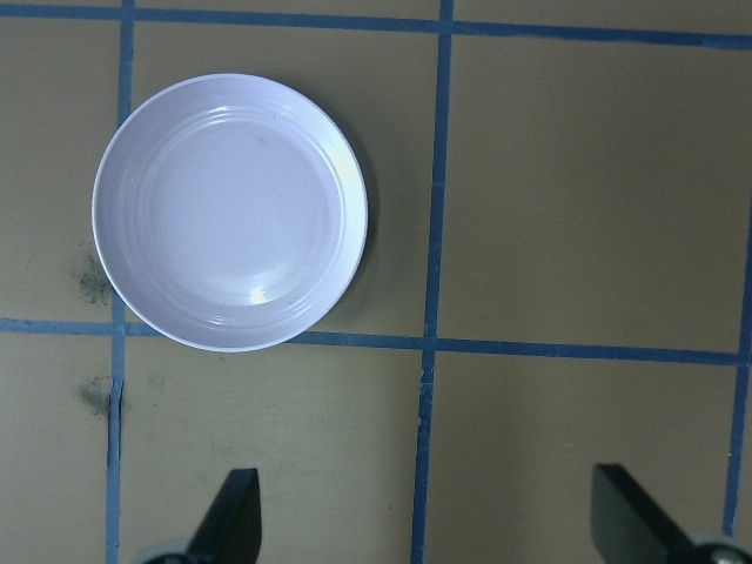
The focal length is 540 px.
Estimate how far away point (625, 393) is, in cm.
41.1
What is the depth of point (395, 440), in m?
0.416
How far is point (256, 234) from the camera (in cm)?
40.9
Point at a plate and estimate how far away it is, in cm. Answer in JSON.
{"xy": [230, 208], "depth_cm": 40.8}
